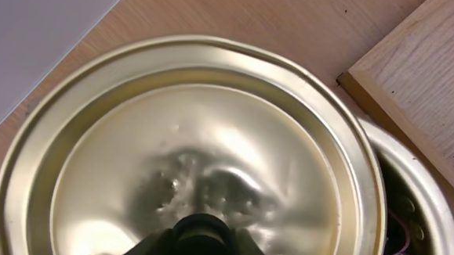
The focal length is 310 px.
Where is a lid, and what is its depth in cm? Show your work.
Pixel: (172, 128)
Opposite edges: (3, 168), (380, 175)
Size in the image = √((380 − 3)² + (175 − 168)²) = 377 px
Real size ≈ 15.6 cm
Depth = focal length × real size / size in the image = 310 × 15.6 / 377 = 12.8 cm
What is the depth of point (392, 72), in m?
0.198
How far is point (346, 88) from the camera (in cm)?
20.4
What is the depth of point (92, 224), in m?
0.137
